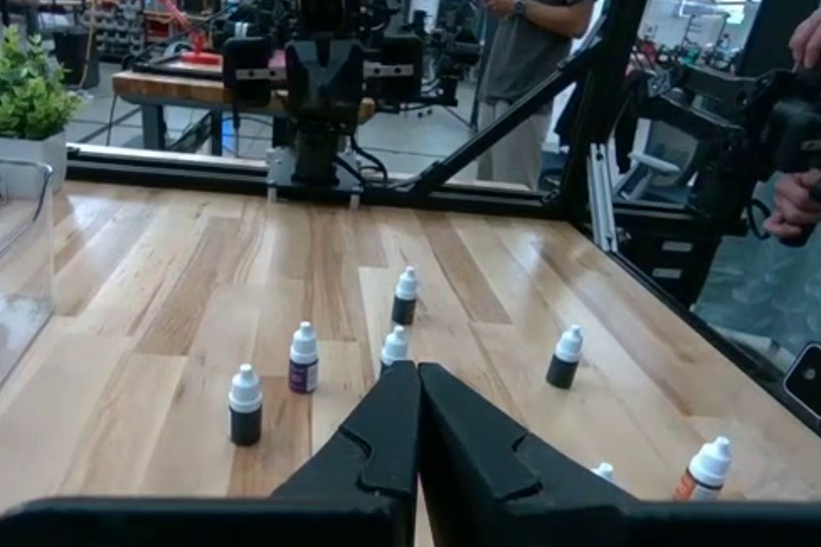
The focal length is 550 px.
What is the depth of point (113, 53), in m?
3.601
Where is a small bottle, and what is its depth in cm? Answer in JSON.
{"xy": [305, 339], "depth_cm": 35.3}
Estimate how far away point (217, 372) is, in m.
0.374
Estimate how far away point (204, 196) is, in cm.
69.1
